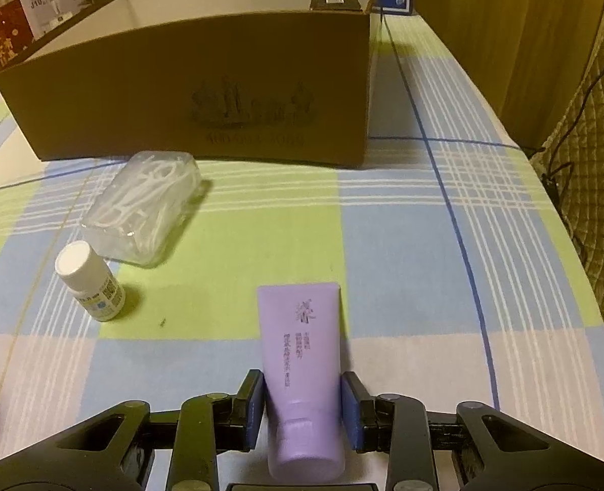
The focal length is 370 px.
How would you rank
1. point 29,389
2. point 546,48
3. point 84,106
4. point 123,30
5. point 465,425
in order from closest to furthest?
point 465,425 → point 29,389 → point 84,106 → point 123,30 → point 546,48

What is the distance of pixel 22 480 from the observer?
4.4cm

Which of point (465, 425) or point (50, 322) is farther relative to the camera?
point (50, 322)

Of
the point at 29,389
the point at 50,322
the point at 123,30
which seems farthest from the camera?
the point at 123,30

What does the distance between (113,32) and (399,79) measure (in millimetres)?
363

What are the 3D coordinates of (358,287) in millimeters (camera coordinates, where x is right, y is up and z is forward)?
(32, -23, 209)

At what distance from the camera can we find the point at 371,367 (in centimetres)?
17.9

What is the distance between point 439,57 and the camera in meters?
0.398

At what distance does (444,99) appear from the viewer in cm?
33.4

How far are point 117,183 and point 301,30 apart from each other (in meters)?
0.162

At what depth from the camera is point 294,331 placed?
14.2cm

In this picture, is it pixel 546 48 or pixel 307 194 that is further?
pixel 546 48

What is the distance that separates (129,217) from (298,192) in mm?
115

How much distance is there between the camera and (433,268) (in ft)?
0.701

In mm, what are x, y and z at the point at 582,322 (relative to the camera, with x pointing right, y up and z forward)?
(171, -41, 180)

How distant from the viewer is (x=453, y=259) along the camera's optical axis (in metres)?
0.217

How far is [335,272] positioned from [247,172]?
0.367 ft

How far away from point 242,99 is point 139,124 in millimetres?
95

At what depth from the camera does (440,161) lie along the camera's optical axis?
0.275 m

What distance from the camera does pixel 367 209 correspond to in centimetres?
24.7

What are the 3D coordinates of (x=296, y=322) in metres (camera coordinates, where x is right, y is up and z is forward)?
(-0.002, -0.030, 0.145)

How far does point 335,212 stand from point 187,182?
0.341ft
